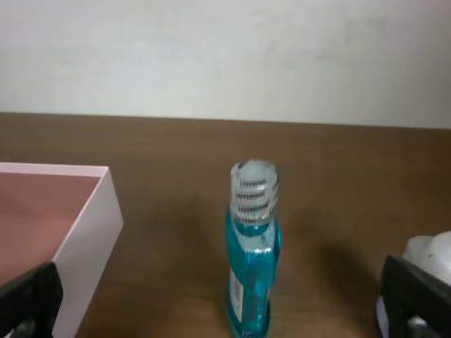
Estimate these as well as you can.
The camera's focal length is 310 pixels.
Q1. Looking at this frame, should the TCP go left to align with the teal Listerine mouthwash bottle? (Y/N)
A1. N

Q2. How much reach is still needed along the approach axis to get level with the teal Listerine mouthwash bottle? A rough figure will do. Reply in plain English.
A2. The forward offset of the teal Listerine mouthwash bottle from the gripper's fingertips along the gripper's axis is 98 mm.

